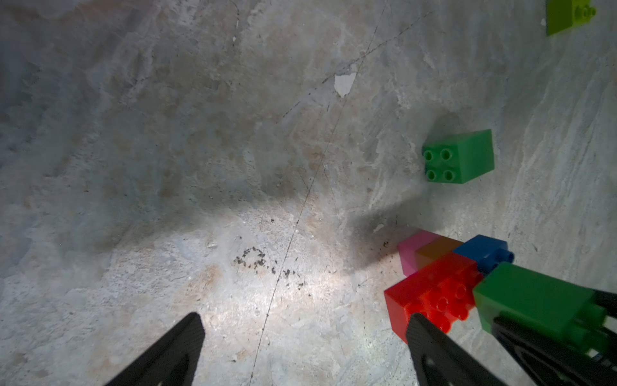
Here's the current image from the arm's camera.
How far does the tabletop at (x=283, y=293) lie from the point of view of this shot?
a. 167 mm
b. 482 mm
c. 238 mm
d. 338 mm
a. 167 mm
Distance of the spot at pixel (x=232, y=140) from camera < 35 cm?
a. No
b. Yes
b. Yes
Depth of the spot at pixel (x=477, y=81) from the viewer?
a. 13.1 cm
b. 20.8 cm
b. 20.8 cm
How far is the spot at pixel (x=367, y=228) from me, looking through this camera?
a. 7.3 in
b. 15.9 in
a. 7.3 in
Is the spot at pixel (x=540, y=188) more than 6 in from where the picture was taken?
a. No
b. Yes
b. Yes
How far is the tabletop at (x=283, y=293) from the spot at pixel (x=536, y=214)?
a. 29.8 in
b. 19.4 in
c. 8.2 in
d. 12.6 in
d. 12.6 in
